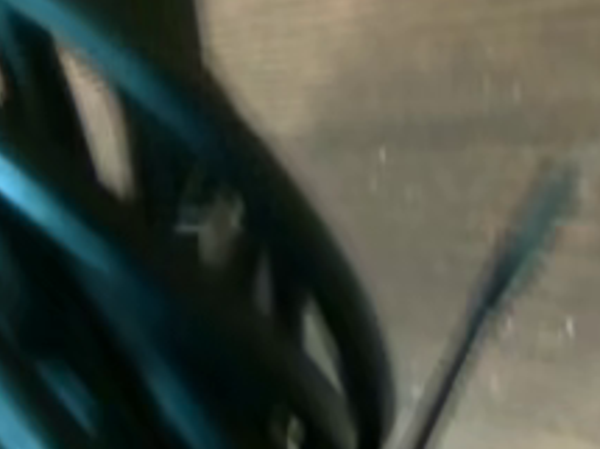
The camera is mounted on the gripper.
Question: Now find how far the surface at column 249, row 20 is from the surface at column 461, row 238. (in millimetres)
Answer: 170mm

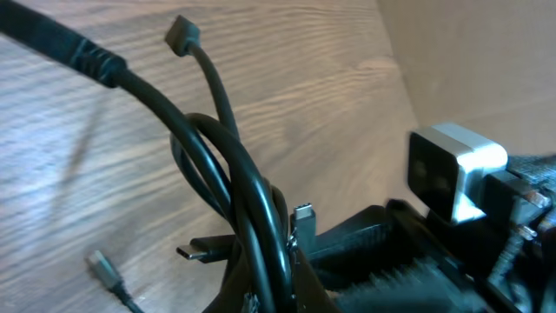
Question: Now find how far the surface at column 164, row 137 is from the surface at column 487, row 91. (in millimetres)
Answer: 735mm

